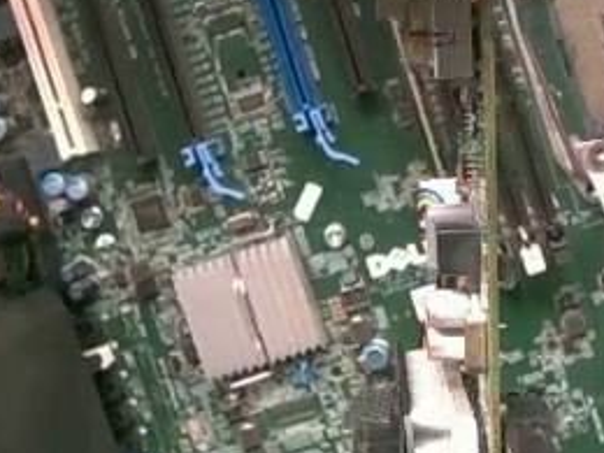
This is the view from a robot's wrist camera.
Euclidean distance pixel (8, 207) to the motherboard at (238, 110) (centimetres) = 8.5
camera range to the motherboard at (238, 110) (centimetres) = 32.8
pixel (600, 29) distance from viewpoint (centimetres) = 30.5
